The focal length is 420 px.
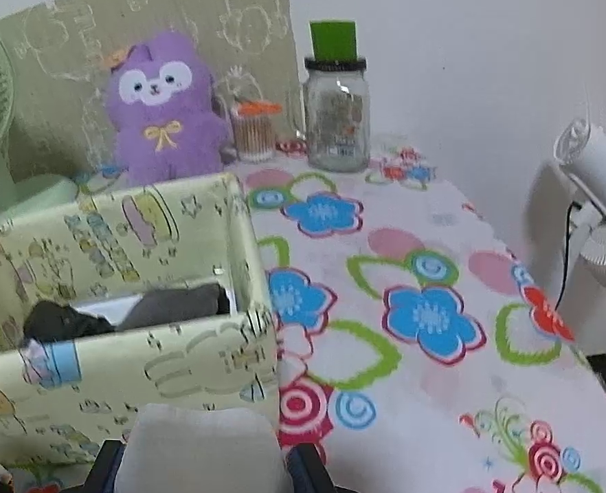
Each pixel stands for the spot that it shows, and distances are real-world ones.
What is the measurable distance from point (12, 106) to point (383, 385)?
0.449 meters

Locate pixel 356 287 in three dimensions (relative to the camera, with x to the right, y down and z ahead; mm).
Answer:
(43, 32, 335)

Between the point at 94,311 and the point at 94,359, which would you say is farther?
the point at 94,311

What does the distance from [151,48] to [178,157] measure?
0.174 m

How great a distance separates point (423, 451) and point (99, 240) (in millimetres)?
257

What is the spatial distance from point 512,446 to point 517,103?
2.042 ft

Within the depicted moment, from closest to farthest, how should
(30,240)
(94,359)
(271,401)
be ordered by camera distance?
(94,359) → (271,401) → (30,240)

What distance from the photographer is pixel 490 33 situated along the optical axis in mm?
578

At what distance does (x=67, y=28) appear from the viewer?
479 mm

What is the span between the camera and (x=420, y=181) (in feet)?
1.671

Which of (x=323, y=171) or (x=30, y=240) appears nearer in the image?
(x=30, y=240)

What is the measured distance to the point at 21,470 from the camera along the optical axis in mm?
189

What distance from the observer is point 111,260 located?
290 millimetres

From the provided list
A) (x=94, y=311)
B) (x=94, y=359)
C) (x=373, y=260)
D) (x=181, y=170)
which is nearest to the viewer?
(x=94, y=359)

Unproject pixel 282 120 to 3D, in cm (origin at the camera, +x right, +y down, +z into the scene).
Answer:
(-2.2, -18.3, 59.8)

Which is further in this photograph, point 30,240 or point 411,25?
point 411,25

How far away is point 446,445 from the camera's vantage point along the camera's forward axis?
218mm

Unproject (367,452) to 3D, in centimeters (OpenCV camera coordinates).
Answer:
(4.0, 11.1, 21.5)

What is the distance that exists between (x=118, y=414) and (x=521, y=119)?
0.758m

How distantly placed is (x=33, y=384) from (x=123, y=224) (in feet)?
0.500

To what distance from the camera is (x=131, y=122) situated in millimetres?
469

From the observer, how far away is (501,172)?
0.715 m

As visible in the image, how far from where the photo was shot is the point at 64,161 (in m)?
0.583
